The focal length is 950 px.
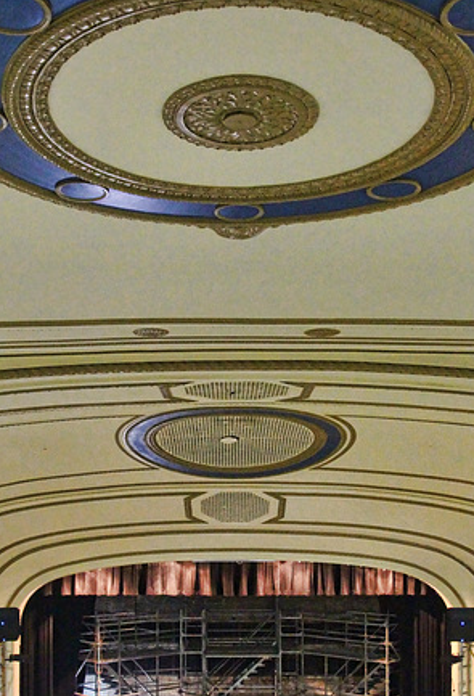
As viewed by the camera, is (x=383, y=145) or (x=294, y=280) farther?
(x=294, y=280)

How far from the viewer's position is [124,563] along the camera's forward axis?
670 inches

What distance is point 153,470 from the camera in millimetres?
12263

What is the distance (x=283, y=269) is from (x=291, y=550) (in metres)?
12.1

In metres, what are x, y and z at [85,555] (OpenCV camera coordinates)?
(-2.71, 3.71, 16.84)

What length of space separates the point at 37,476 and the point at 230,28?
9.79 m

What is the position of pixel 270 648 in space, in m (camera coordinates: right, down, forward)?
(0.75, 6.70, 20.85)

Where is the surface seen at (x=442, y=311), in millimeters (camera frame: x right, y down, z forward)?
(1363, -243, 6295)

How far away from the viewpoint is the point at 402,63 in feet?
10.5

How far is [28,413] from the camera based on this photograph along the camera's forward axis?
9.39 metres

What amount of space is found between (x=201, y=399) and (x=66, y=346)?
2.43m

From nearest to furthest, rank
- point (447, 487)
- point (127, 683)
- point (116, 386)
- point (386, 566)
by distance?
point (116, 386)
point (447, 487)
point (386, 566)
point (127, 683)

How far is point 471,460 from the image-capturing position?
1095cm

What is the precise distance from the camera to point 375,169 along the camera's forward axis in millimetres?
4122

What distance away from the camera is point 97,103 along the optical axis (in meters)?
3.49

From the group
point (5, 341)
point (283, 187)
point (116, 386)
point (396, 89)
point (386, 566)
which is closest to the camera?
point (396, 89)

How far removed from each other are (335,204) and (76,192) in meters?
1.21

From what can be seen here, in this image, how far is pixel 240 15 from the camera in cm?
294

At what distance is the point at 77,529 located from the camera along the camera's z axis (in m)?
15.3

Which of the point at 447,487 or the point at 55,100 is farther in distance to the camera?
the point at 447,487

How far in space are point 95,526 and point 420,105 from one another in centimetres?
1267

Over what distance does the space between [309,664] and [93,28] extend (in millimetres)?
19885
